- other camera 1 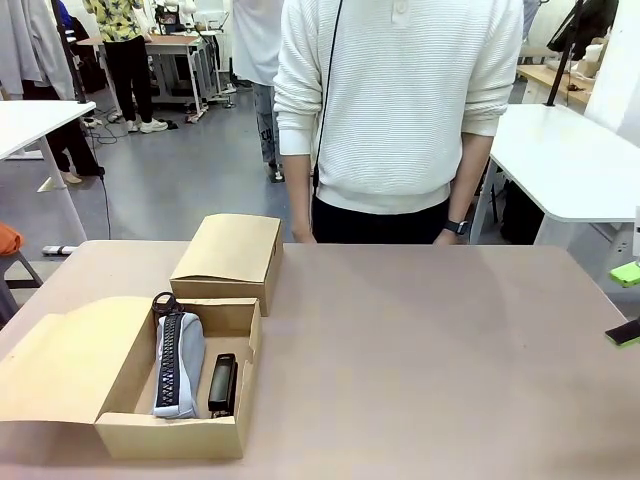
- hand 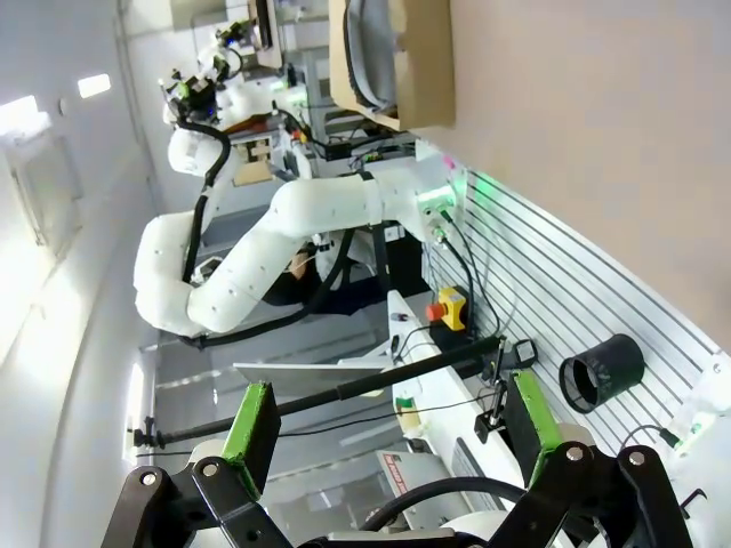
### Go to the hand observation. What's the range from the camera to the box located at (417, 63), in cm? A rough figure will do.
Approx. 47 cm.

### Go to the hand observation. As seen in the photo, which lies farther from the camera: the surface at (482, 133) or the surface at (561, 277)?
The surface at (561, 277).

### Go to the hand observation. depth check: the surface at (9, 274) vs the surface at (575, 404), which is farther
The surface at (9, 274).

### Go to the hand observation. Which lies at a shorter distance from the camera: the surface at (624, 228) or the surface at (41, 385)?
The surface at (624, 228).

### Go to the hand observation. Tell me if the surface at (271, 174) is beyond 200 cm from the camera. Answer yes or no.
Yes.

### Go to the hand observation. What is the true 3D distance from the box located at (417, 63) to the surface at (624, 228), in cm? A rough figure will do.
Approx. 32 cm.

